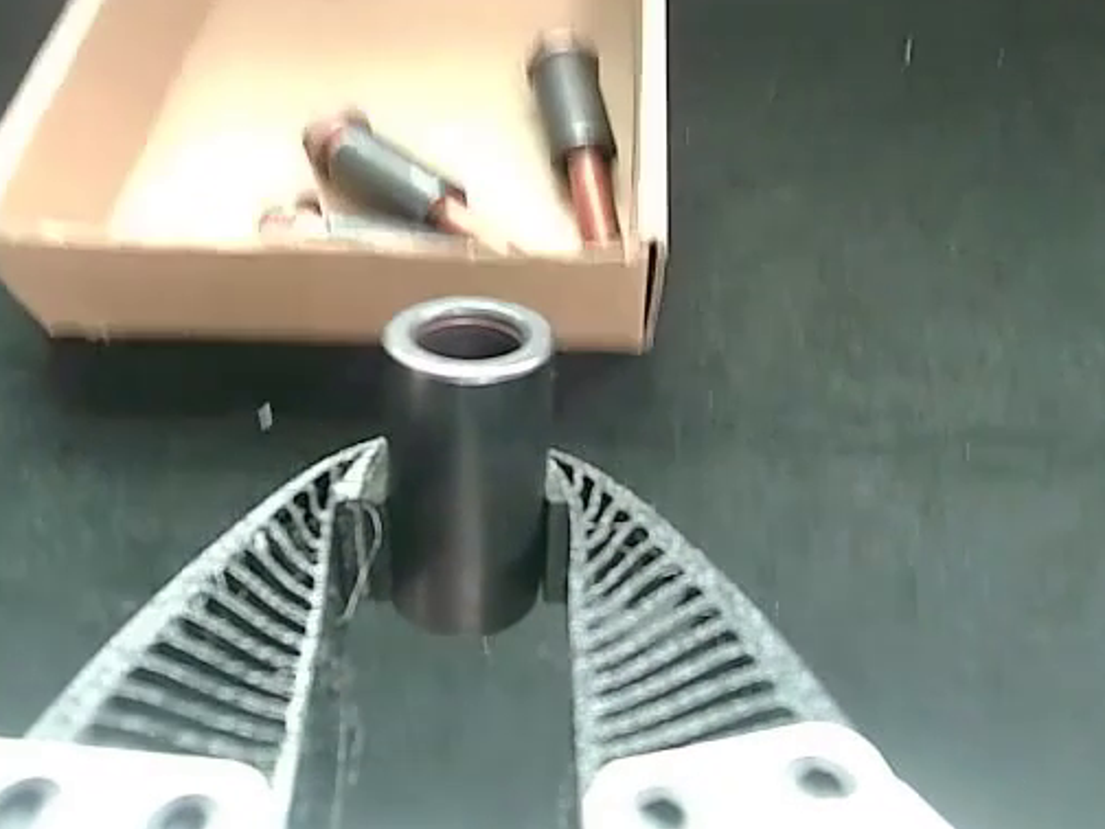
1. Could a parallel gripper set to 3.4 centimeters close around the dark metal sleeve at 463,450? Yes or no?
yes
